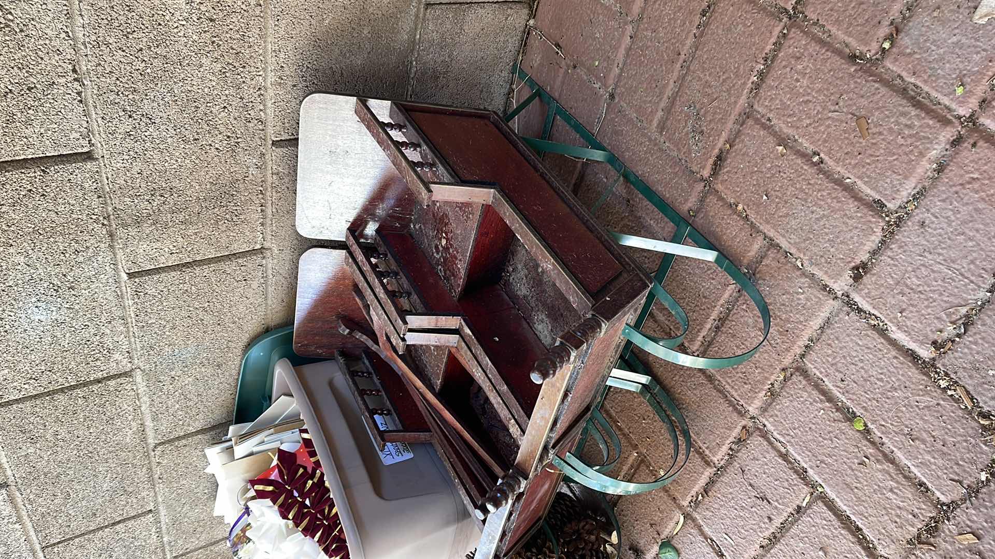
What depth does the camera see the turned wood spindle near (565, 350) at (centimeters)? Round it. 74 cm
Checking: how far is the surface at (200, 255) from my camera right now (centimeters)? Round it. 111 cm
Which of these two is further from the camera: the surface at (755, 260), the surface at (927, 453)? the surface at (755, 260)
